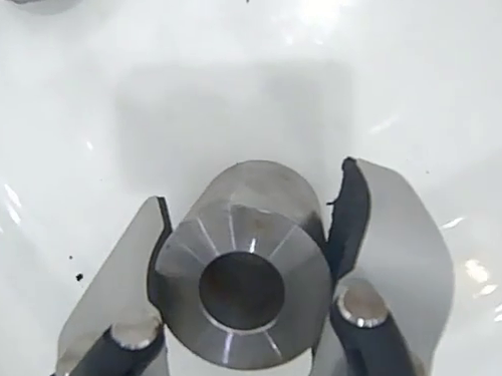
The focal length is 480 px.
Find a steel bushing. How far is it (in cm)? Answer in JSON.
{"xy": [247, 288], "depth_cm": 10.0}
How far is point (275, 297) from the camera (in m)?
0.099
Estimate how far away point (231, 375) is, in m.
0.161
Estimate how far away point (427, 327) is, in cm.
8.9
